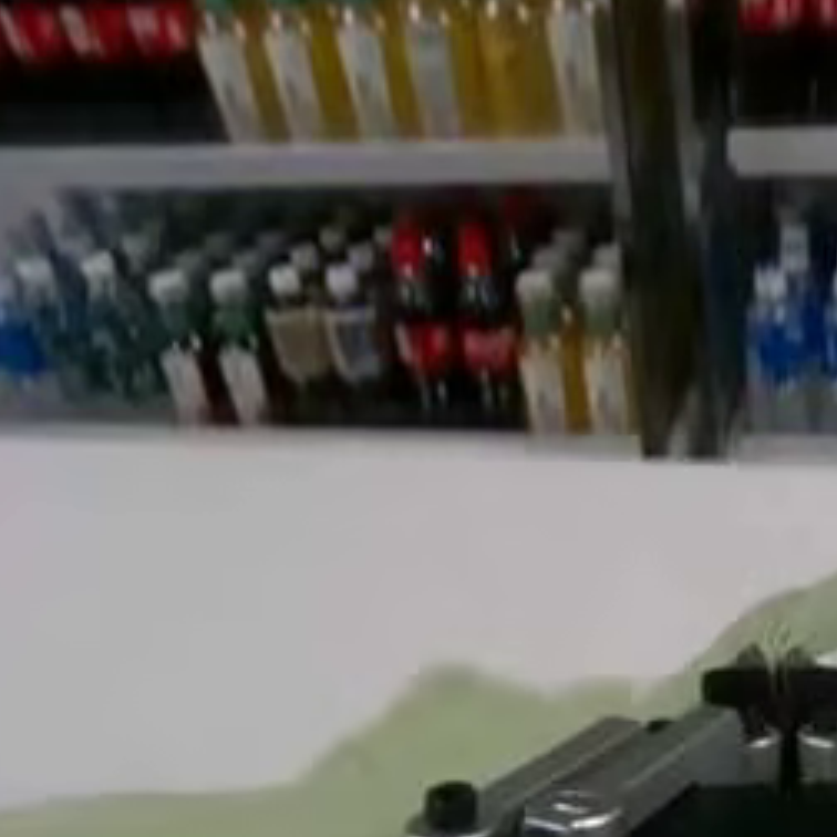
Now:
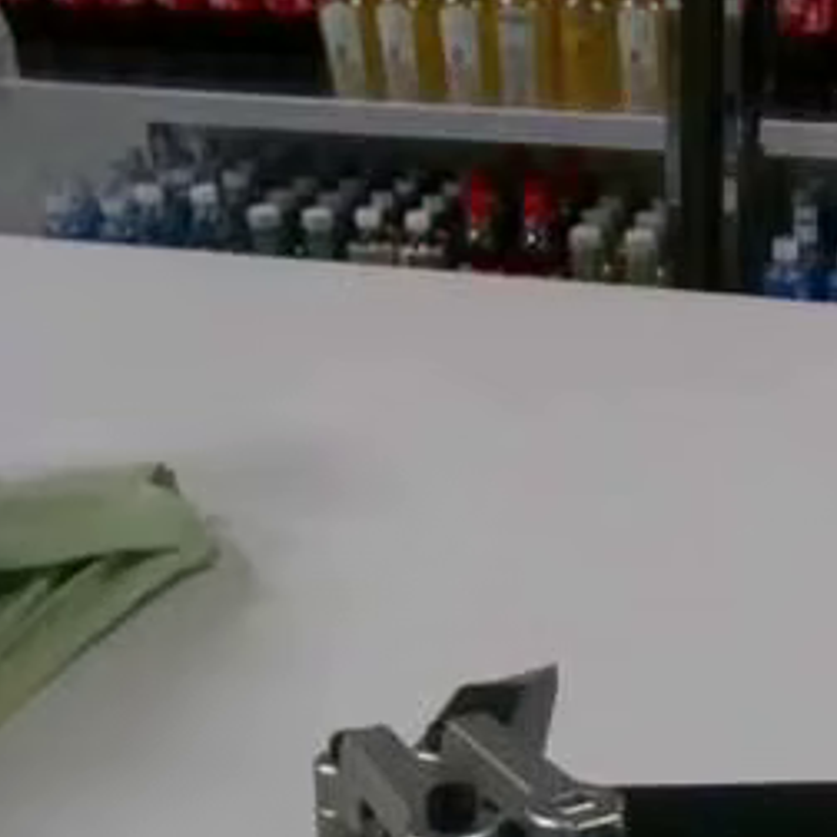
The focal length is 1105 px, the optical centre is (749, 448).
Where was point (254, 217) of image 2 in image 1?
[157, 290]
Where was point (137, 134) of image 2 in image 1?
[27, 199]
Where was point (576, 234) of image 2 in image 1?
[524, 282]
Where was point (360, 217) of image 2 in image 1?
[276, 281]
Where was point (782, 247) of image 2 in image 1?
[766, 282]
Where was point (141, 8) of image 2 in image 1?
out of view
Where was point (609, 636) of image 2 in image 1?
out of view
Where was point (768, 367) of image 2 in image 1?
[686, 609]
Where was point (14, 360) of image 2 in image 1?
out of view
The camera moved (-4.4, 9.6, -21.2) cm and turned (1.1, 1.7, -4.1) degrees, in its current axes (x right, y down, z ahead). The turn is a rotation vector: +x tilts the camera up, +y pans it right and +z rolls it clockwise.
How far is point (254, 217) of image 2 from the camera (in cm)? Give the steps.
In image 1: (157, 290)
Lens distortion: small
With the camera's turn undone = (157, 290) rotated by (-1.1, -1.7, 4.1) degrees = (128, 266)
Shift in x = 128 - 254 = -126 px
Pixels from centre = 128 - 749 = -621 px
Depth = (focal length * move right - pixels from centre * move ahead) / shift = (1105 * (-4.4) - (-621) * (-21.2)) / (-126) = (-4862 - 13165.2) / (-126) = -18027.2 / (-126) = 143.1 cm
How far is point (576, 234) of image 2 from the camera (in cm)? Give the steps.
In image 1: (524, 282)
Lens distortion: small
With the camera's turn undone = (524, 282) rotated by (-1.1, -1.7, 4.1) degrees = (502, 286)
Shift in x = 502 - 576 = -74 px
Pixels from centre = 502 - 749 = -247 px
Depth = (focal length * move right - pixels from centre * move ahead) / shift = (1105 * (-4.4) - (-247) * (-21.2)) / (-74) = (-4862 - 5236.4) / (-74) = -10098.4 / (-74) = 136.5 cm
